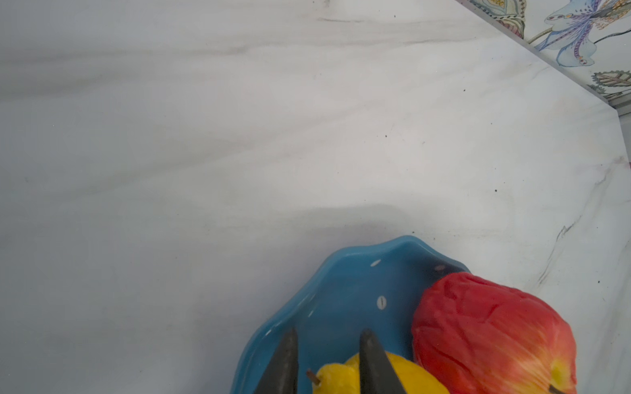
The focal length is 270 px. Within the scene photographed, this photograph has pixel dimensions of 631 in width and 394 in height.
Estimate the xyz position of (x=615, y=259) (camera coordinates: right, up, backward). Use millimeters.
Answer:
(402, -79, -342)

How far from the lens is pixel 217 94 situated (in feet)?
0.472

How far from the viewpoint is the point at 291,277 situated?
144mm

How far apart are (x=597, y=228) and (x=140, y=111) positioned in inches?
19.63

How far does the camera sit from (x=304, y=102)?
6.55 inches

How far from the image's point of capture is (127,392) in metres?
0.109

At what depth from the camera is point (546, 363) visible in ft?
0.334

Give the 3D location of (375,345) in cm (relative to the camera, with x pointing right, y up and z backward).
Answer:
(1.9, -4.3, -8.4)

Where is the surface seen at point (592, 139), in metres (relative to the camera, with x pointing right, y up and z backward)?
(0.411, 0.080, -0.378)

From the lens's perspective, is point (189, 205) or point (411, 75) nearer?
point (189, 205)

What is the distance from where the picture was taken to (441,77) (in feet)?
0.768

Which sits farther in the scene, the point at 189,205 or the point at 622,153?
the point at 622,153

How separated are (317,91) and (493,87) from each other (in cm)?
21.6

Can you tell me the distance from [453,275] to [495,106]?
20.2cm

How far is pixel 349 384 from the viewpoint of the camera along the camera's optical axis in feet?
0.317

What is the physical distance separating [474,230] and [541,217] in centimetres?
12.0

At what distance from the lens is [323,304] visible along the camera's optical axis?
137 mm

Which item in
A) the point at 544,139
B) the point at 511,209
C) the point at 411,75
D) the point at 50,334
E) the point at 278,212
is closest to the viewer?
the point at 50,334

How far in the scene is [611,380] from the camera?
28.2 cm

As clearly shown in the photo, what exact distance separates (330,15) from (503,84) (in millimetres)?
217

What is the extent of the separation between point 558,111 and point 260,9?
396 mm

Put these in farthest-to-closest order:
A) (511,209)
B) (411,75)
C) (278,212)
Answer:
(511,209) → (411,75) → (278,212)
